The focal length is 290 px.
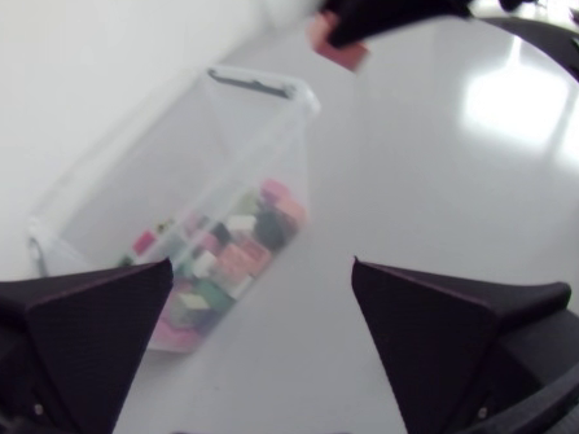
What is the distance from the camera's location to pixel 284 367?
275 mm

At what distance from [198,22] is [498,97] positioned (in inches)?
27.04

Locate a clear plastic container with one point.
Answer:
(246, 123)

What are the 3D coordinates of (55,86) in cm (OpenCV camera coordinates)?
(-40.7, -22.3, 35.3)

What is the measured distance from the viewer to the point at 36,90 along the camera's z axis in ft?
1.067

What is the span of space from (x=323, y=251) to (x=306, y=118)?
16.8 centimetres

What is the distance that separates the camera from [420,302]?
0.068 meters

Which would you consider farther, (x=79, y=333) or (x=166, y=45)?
(x=166, y=45)

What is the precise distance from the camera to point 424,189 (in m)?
0.354

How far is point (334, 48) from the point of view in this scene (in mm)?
146

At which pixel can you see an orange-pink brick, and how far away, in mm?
(341, 55), 150 mm

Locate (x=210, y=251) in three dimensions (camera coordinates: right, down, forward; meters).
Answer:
(-0.063, 0.029, 0.228)

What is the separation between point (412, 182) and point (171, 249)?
1.023 feet

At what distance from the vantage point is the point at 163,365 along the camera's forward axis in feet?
0.960

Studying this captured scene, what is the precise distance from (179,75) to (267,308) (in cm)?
28.6

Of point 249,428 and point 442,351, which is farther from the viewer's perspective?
point 249,428

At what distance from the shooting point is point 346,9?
0.124 metres

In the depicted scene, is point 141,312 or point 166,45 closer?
point 141,312

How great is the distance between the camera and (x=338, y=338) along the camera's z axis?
28.2 cm
